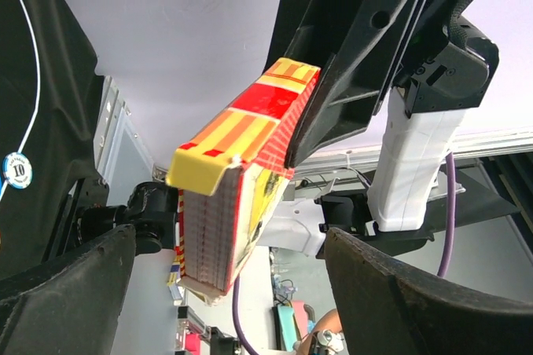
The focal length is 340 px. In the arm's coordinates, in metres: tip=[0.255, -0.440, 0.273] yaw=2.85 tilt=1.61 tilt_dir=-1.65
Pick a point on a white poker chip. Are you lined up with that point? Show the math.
White poker chip: pixel (18, 173)
Going straight down, the gripper lands: left of the image
Error right in the image ≈ 0.064 m
Error up in the image ≈ 0.198 m
Image right, in the arm's axes = (cos(yaw), sin(yaw)) = (cos(2.85), sin(2.85)) = (-0.958, 0.287)
Image up, in the arm's axes = (-sin(yaw), cos(yaw)) = (-0.287, -0.958)
Move = error right * image right + error up * image up = 0.064 * (-0.958, 0.287) + 0.198 * (-0.287, -0.958) = (-0.118, -0.171) m
New position = tip + move = (0.255, -0.440) + (-0.118, -0.171) = (0.137, -0.611) m
Length of the move = sqrt((-0.118)^2 + (-0.171)^2) = 0.208 m
Lined up (within 0.02 m)? 0.208 >= 0.02, so no
